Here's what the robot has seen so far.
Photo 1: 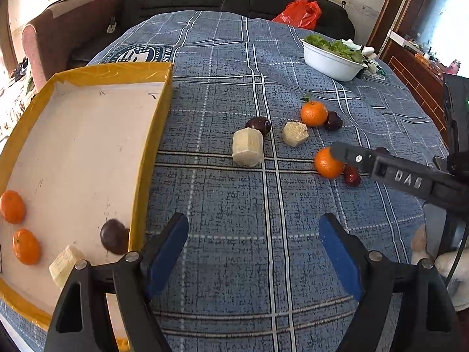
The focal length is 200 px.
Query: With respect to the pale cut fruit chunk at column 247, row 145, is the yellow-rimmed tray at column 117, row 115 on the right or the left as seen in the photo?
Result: Left
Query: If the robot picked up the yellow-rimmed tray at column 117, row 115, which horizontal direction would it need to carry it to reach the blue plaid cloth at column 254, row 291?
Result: Right
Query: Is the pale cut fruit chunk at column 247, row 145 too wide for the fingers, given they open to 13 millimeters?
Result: Yes
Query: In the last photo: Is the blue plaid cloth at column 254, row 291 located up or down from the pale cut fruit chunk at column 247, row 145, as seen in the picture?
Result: Down
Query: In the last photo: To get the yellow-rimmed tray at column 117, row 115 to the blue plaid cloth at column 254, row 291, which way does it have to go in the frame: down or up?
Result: Down
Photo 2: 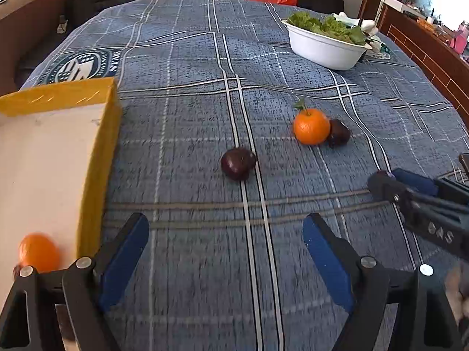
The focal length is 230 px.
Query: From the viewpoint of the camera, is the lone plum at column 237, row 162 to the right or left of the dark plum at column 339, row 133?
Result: Left
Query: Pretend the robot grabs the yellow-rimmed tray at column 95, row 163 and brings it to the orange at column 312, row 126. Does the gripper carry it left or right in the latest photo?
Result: Right
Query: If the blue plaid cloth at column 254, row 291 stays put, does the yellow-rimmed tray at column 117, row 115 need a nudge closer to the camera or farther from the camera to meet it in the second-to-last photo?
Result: Closer
